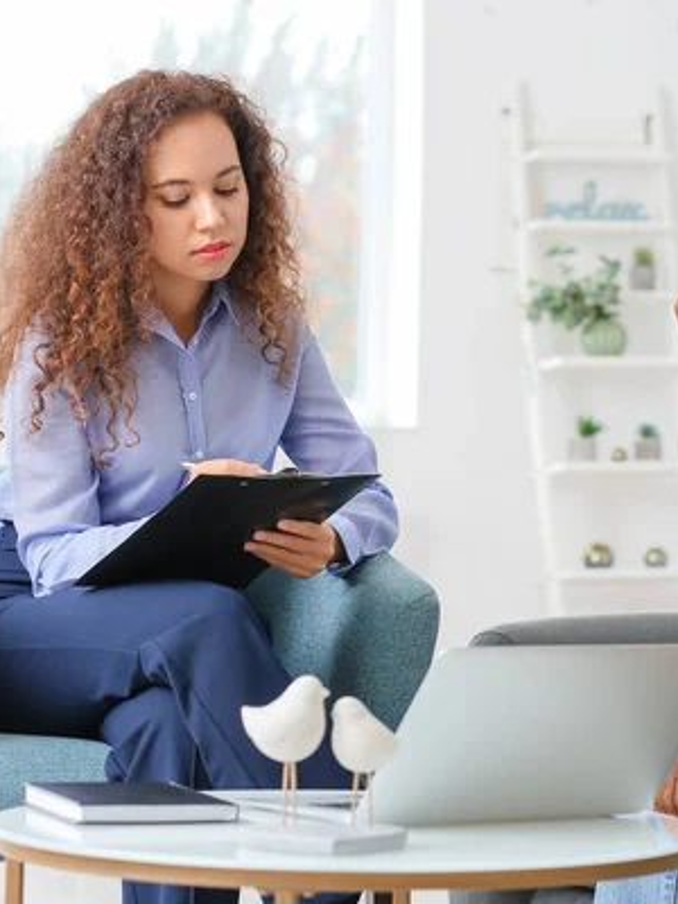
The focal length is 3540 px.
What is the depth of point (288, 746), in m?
2.67
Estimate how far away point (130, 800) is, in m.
2.84
